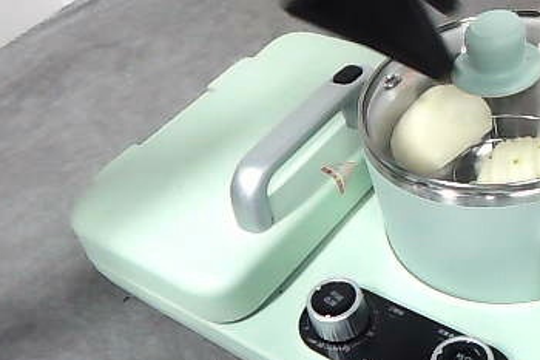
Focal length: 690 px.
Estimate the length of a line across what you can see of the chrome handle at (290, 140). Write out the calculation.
Actual size ≈ 12.4 cm
Edge pixels: (236, 220), (340, 68)
Size in the image = sqrt((340 - 236)^2 + (220 - 68)^2) = 184 px
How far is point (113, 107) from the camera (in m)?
0.727
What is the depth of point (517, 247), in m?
0.359
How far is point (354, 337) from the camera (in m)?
0.394
